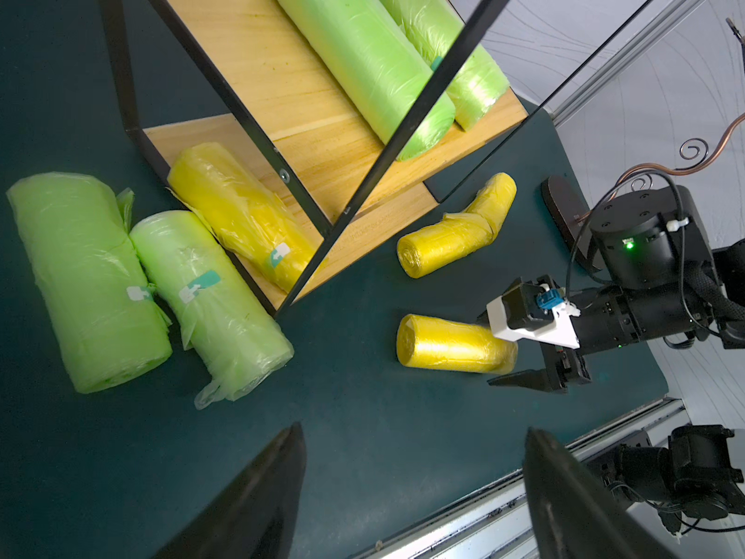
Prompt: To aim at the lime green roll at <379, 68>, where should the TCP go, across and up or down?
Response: Slide 2.0 cm to the left and 10.3 cm up.

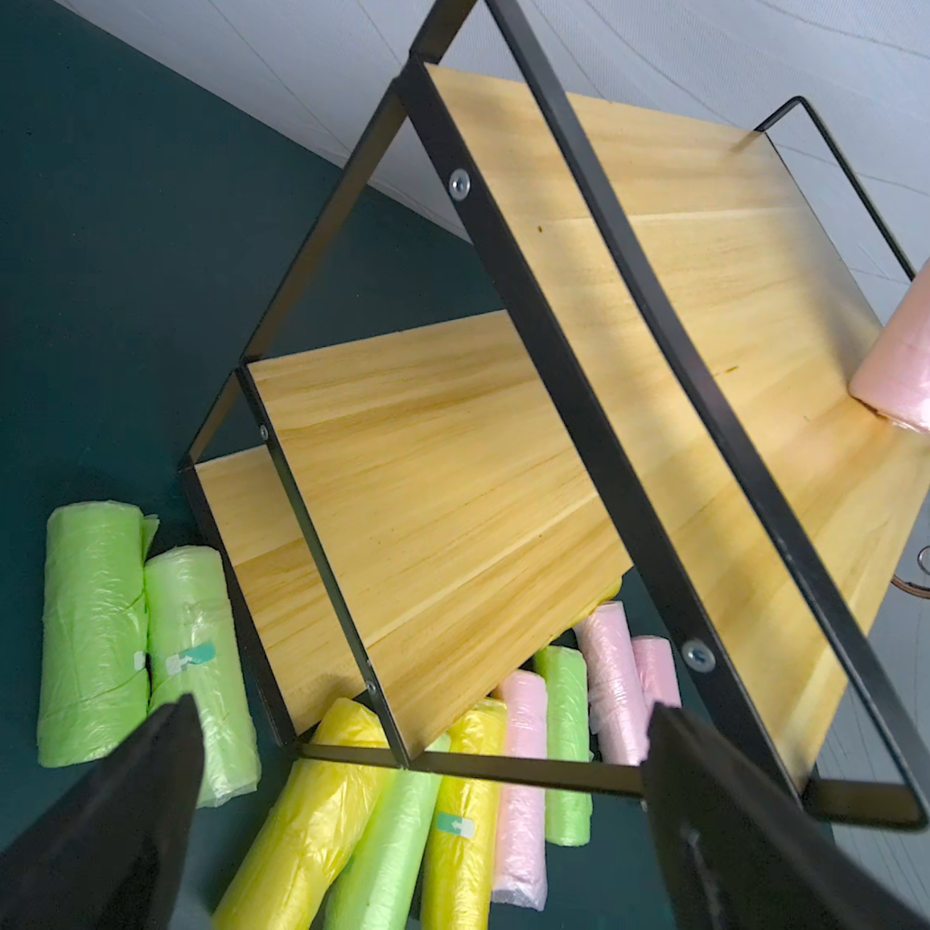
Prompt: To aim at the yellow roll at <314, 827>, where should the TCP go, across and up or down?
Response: Slide 6.8 cm to the left and 26.1 cm down.

